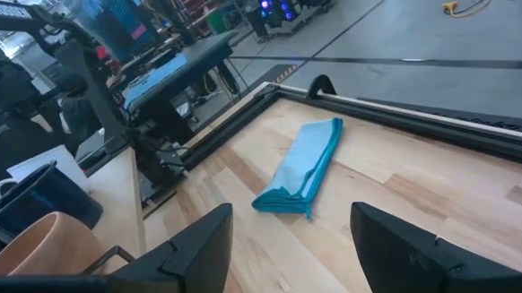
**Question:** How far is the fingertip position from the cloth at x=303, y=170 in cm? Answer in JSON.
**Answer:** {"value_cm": 36.8}

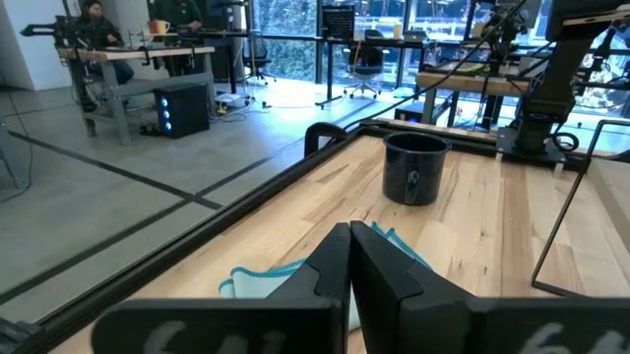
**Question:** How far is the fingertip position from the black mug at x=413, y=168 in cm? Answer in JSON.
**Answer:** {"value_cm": 38.4}

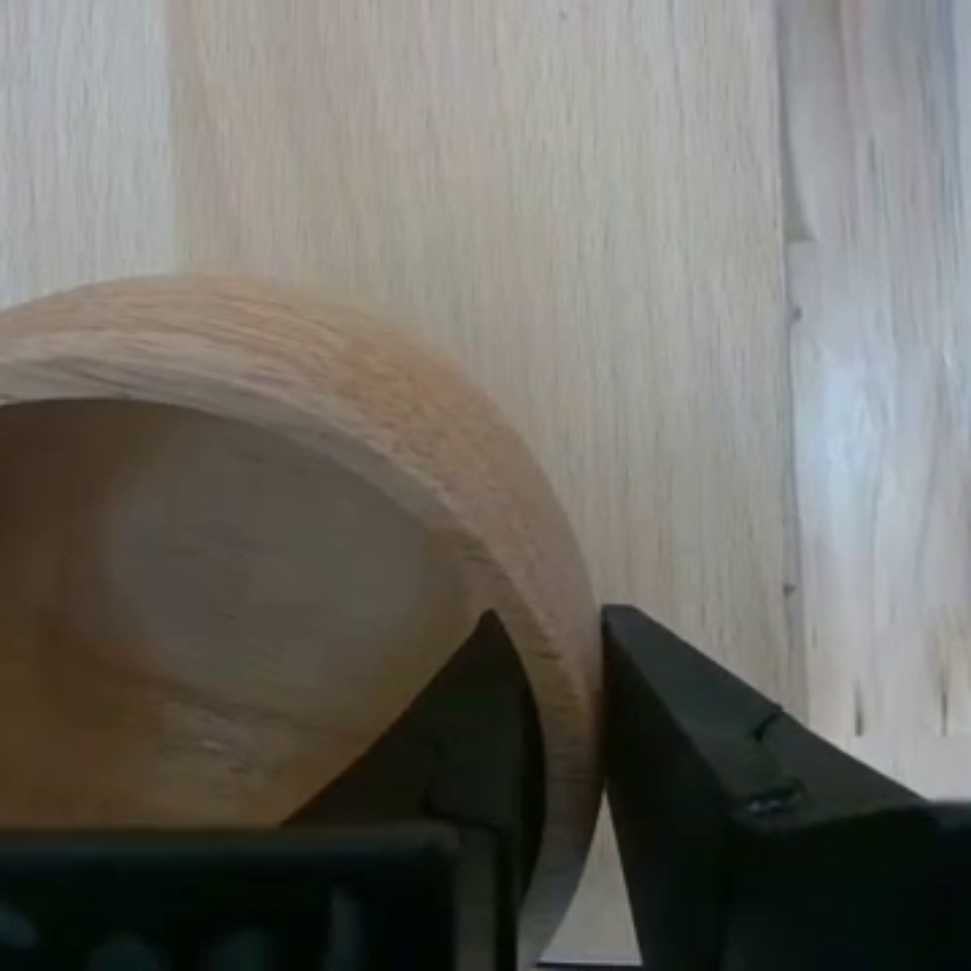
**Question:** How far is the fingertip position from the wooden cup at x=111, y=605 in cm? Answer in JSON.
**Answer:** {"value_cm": 6.7}

